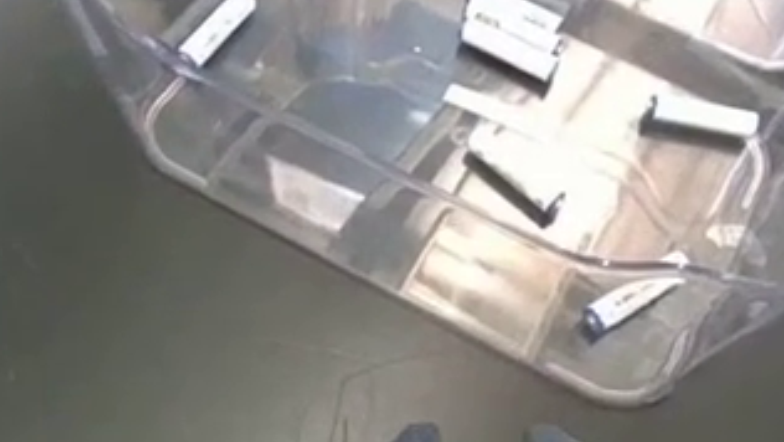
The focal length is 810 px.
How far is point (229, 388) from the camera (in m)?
0.268
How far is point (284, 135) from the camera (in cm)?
31.2
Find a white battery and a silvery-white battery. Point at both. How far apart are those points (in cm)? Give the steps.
White battery: at (485, 38), depth ~ 32.9 cm
Silvery-white battery: at (678, 110), depth ~ 31.9 cm
Gap across the image ~ 8.3 cm
Depth gap = 32.9 - 31.9 = 1.0 cm
Distance = sqrt(gap across the image**2 + depth gap**2) = sqrt(8.3**2 + 1.0**2) = 8.4 cm
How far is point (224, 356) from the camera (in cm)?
27.3
